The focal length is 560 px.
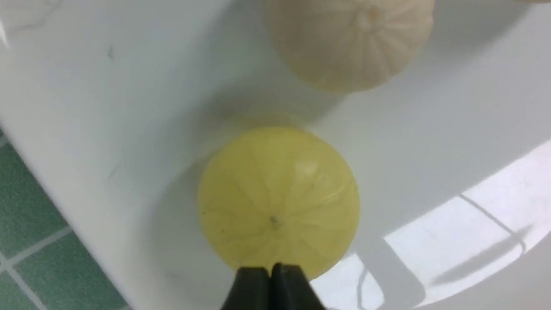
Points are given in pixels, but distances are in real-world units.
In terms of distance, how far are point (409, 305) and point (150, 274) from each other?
0.104 m

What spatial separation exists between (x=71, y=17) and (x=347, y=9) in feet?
0.292

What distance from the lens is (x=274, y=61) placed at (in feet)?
0.646

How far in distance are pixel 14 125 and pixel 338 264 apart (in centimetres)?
12.8

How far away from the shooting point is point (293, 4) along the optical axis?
165mm

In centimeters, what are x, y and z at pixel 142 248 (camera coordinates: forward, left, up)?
(20.3, 4.8, -3.4)

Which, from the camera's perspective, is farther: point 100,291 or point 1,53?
point 100,291

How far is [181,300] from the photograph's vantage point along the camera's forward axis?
0.211 m

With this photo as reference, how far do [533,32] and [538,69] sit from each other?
0.046 ft

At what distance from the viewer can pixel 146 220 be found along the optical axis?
20.4cm

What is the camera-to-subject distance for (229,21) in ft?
0.626

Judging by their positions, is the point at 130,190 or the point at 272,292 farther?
the point at 130,190

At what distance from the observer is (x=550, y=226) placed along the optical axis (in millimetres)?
231

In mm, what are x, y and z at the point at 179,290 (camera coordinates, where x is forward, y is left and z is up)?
(211, 36, -51)

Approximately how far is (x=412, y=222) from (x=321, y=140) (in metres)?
0.058

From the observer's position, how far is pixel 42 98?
182mm

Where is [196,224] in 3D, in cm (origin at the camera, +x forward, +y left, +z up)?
(20.8, 2.9, -2.6)

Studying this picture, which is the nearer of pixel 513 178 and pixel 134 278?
pixel 134 278

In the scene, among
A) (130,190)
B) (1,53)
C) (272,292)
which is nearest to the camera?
(272,292)

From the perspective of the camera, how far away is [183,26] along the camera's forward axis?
7.43 inches

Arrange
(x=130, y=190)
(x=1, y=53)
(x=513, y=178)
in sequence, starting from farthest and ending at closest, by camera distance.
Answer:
(x=513, y=178), (x=130, y=190), (x=1, y=53)

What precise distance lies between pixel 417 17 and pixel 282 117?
0.194 ft

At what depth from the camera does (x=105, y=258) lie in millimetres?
194
